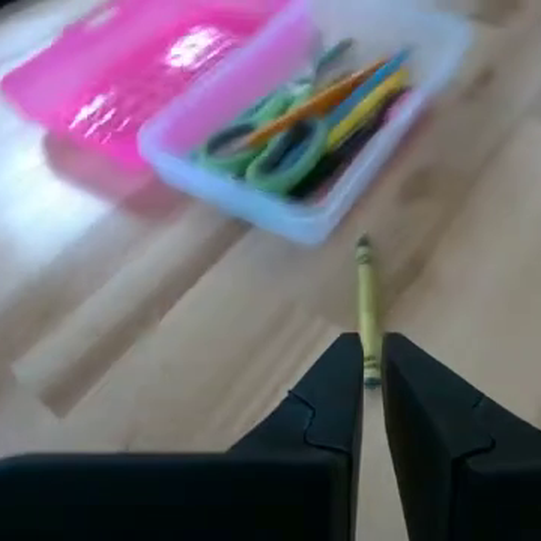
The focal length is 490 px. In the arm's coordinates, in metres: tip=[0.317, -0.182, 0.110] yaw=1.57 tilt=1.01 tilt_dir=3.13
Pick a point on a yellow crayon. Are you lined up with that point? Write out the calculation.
Yellow crayon: at (367, 307)
Going straight down, the gripper lands at: (354, 496)
Error right in the image ≈ 0.010 m
Error up in the image ≈ 0.093 m
Image right, in the arm's axes = (cos(yaw), sin(yaw)) = (cos(1.57), sin(1.57)) = (0.001, 1.000)
Image up, in the arm's axes = (-sin(yaw), cos(yaw)) = (-1.000, 0.001)
Move = error right * image right + error up * image up = 0.010 * (0.001, 1.000) + 0.093 * (-1.000, 0.001) = (-0.093, 0.010) m
Target = tip + move = (0.317, -0.182) + (-0.093, 0.010) = (0.224, -0.172) m
Length of the move = sqrt((-0.093)^2 + 0.010^2) = 0.094 m
Lined up (within 0.02 m)? 0.094 >= 0.02, so no
